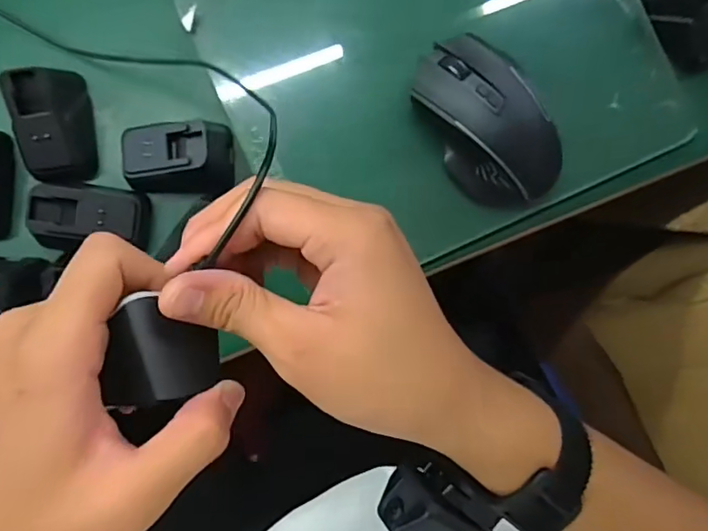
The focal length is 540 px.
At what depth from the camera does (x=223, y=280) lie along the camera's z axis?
203 mm

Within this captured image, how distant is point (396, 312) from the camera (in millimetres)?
204

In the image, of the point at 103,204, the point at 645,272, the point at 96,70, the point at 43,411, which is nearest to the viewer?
the point at 43,411

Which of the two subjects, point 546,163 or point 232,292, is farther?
point 546,163

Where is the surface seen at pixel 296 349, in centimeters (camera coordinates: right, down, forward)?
(-2.2, 3.2, 20.3)

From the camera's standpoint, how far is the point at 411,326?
0.679 feet

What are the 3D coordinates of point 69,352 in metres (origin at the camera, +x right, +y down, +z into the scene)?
(-0.101, 0.031, 0.191)

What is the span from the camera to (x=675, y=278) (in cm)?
49.8

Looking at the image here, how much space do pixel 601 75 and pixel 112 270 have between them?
35.7cm

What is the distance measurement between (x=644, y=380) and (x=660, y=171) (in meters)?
0.255

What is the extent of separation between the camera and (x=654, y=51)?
390mm

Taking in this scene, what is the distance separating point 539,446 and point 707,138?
28.9cm

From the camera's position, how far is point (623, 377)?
1.889 feet

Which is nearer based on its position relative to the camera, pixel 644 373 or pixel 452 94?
pixel 452 94

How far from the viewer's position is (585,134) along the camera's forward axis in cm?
38.8

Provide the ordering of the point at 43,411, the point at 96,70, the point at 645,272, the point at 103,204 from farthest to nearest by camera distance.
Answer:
the point at 645,272 → the point at 96,70 → the point at 103,204 → the point at 43,411

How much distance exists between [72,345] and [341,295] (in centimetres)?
9.8

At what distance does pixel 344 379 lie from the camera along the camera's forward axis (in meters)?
0.206

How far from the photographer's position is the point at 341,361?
0.670 ft

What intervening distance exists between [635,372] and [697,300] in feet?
0.374

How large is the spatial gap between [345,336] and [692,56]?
0.347 meters

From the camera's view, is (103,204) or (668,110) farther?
(668,110)

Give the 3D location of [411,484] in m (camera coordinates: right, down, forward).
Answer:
(0.028, 0.106, 0.262)
